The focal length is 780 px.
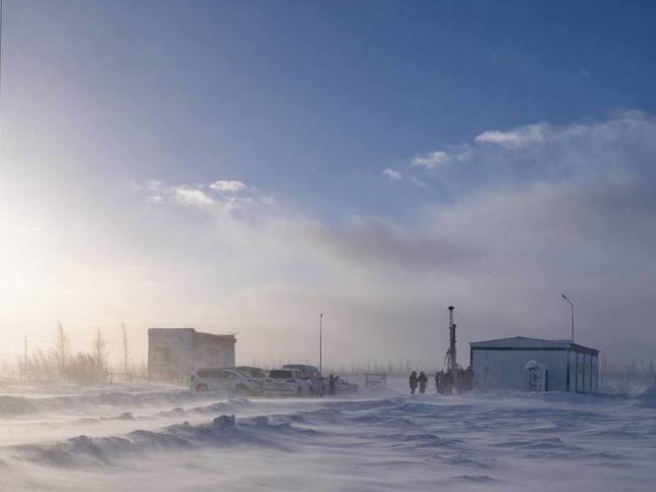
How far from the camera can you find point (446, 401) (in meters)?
33.8

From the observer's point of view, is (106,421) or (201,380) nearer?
(106,421)

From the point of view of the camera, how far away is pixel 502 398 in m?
37.7

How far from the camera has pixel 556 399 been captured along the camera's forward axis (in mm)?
36469

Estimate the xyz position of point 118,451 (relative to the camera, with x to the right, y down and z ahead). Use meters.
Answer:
(-3.17, 3.12, 11.86)

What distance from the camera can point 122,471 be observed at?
1073cm

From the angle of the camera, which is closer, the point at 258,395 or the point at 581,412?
the point at 581,412

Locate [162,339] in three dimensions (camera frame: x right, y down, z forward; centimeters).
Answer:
(-1143, 647, 5408)

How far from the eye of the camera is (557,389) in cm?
4349

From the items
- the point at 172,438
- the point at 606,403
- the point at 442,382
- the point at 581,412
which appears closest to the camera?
the point at 172,438

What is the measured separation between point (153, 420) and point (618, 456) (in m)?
11.6

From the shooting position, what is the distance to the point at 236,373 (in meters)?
38.6

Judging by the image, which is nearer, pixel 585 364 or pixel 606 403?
pixel 606 403

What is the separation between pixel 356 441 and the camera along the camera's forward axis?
16.4m

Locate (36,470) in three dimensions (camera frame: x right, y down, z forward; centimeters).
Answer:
(-376, 289, 1008)

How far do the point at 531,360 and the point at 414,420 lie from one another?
22.8 meters

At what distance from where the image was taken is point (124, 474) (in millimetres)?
10507

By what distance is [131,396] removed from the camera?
94.5ft

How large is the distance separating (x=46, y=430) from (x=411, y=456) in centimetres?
803

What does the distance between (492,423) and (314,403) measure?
10.4 m

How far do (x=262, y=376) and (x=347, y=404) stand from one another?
1222cm

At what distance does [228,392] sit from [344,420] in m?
16.1

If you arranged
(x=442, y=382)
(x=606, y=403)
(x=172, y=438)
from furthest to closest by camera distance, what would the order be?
(x=442, y=382)
(x=606, y=403)
(x=172, y=438)
